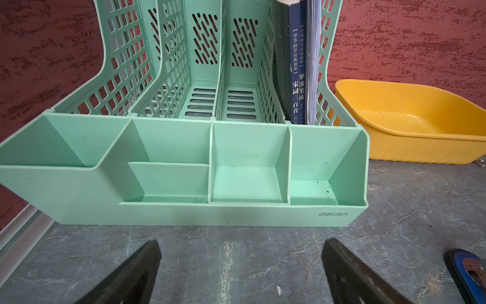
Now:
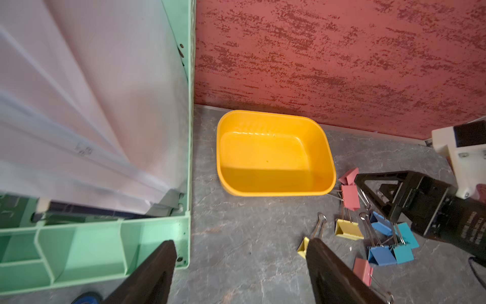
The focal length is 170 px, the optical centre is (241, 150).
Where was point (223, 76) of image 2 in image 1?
hidden
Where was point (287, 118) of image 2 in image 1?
[401, 87]
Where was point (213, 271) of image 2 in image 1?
[387, 241]
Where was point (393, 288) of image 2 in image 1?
out of view
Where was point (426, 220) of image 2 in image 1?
out of view
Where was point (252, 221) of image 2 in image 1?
[408, 188]
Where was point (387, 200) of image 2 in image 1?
out of view
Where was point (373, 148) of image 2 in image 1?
out of view
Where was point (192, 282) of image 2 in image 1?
[364, 252]
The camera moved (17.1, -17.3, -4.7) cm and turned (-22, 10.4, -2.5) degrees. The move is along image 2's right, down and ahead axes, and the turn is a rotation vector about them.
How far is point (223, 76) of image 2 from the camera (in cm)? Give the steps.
Match in image 1: hidden, so can't triangulate
Estimated depth ≈ 35.8 cm
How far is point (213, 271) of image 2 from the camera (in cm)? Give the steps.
Match in image 1: (387, 241)
Lens distortion: small, but non-square pixels can throw off triangulation
Estimated depth ≈ 28.9 cm
